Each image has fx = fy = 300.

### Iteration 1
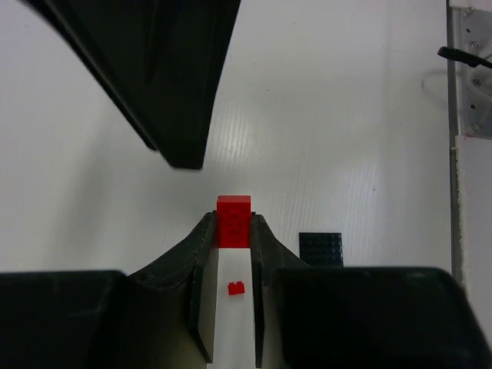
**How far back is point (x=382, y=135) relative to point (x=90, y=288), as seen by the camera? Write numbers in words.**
thirty-four centimetres


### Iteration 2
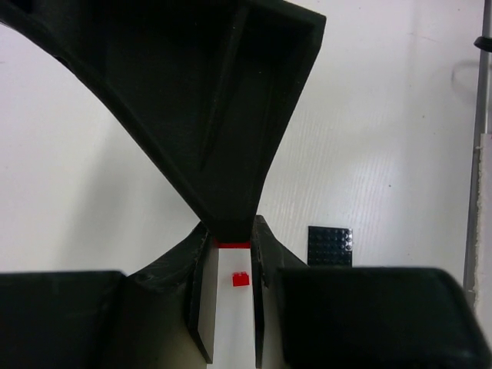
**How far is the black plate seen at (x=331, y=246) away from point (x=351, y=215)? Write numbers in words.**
four centimetres

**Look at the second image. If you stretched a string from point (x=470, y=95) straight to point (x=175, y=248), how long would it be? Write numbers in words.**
forty-two centimetres

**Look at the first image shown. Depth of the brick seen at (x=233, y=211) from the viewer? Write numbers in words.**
fourteen centimetres


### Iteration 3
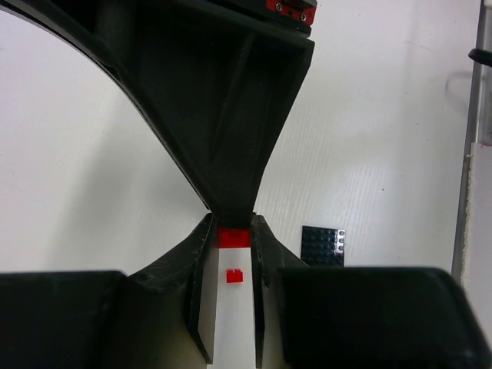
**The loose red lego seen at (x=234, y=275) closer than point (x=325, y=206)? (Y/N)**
Y

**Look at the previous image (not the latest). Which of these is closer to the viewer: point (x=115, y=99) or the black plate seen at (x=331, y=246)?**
point (x=115, y=99)

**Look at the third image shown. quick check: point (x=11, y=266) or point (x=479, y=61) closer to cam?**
point (x=11, y=266)

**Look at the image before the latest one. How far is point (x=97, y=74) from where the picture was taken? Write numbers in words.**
seven centimetres

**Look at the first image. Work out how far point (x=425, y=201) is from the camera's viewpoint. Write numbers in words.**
thirty-five centimetres

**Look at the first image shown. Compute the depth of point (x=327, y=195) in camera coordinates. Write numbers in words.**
thirty-five centimetres

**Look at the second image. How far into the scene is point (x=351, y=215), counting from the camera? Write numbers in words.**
thirty-three centimetres

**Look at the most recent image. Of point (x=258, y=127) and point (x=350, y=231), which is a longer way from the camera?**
point (x=350, y=231)

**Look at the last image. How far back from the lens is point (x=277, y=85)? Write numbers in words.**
eleven centimetres

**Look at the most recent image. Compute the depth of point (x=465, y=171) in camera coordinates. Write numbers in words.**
thirty-six centimetres

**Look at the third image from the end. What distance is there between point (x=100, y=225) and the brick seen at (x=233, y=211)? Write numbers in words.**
twenty-four centimetres

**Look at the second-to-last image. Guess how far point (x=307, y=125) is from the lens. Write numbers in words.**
thirty-four centimetres

